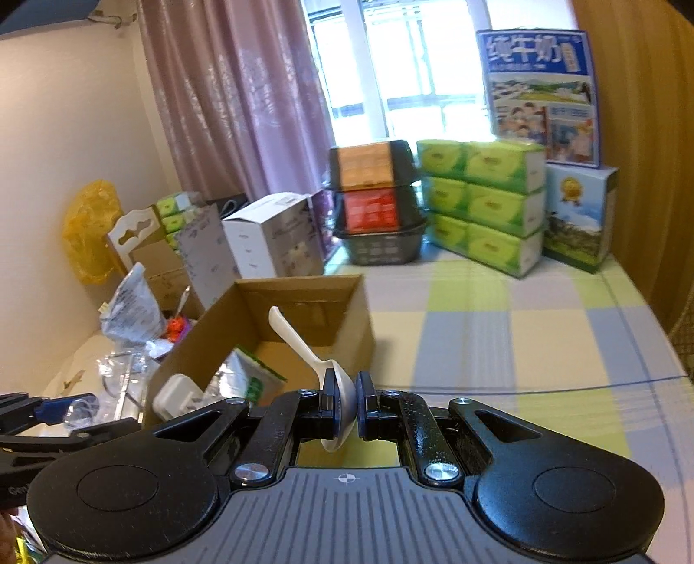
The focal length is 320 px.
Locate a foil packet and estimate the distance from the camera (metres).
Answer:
(249, 377), 0.378 metres

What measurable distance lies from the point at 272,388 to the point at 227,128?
154.7 cm

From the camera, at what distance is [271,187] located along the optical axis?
1.615m

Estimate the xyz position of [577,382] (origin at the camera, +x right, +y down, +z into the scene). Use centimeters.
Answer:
(31.4, 11.1, 35.2)

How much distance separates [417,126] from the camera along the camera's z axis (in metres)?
1.510

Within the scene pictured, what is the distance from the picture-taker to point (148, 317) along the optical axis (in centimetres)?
106.7

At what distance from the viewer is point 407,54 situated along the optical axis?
1284 millimetres

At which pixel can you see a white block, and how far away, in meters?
(175, 397), 0.331 meters

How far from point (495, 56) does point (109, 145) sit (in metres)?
1.879

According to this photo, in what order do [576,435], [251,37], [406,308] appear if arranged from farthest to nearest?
1. [251,37]
2. [406,308]
3. [576,435]

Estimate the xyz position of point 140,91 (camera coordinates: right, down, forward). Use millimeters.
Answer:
(-1313, -1331, 1431)

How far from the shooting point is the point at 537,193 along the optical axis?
0.493 m

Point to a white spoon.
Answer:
(303, 347)

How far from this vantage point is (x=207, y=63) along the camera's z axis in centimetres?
124.3

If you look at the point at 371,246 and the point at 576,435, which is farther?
the point at 371,246

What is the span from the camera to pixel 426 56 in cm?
126.8

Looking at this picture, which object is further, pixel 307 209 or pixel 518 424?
pixel 307 209

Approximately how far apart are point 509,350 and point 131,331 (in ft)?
3.882

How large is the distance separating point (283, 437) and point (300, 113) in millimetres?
1611

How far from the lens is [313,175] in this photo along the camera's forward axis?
1573mm
